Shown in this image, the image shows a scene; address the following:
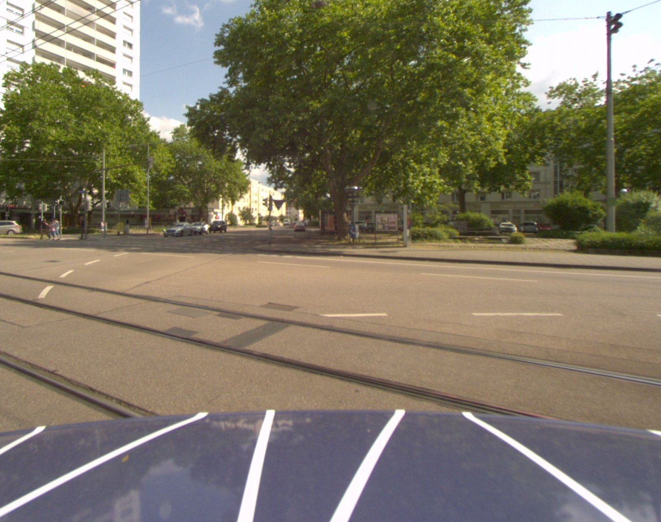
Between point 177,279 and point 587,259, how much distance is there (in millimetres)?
17284

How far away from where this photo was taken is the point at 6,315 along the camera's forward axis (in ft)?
19.7

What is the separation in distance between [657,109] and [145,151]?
175 feet

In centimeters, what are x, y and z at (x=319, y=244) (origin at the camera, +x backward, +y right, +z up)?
(-2875, -113, 127)

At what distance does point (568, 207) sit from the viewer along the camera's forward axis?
34540mm

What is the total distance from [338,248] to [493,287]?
1281 centimetres

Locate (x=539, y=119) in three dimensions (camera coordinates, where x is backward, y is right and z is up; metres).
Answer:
(-44.81, 22.34, 15.77)

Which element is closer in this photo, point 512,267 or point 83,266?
point 83,266

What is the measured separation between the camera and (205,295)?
8187mm

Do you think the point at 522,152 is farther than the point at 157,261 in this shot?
Yes

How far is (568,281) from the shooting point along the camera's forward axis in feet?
44.0

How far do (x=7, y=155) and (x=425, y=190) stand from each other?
4740cm

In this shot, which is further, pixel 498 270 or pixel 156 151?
pixel 156 151

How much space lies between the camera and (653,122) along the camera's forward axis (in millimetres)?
39856

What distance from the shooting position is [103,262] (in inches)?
536

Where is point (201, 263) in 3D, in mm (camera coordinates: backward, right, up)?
(-14423, -5114, -92)

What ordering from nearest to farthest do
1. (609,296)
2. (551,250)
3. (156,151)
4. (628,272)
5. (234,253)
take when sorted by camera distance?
(609,296) < (628,272) < (234,253) < (551,250) < (156,151)

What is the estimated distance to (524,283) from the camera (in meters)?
12.4

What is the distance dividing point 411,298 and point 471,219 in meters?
32.5

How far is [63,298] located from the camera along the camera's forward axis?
7482 millimetres

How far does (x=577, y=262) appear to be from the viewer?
1769 cm

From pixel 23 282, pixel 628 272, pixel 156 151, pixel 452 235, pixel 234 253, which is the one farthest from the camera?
pixel 156 151

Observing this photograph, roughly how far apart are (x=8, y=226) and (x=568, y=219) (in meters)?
52.6
